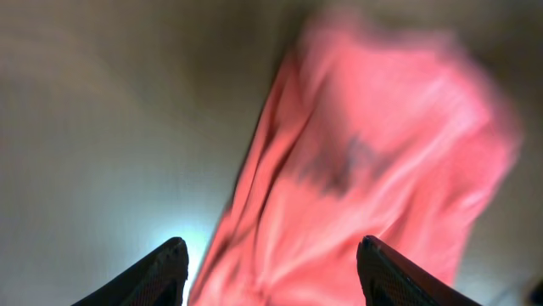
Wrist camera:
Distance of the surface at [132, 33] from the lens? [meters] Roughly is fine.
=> Approximately 0.18 meters
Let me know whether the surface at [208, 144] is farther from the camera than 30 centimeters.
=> No
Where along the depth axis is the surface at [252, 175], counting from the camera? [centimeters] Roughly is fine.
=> Approximately 21 centimeters
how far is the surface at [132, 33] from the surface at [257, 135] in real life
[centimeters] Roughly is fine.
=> Approximately 11 centimeters
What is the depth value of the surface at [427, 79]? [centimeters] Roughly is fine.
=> Approximately 25 centimeters
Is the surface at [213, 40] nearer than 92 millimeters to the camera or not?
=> No
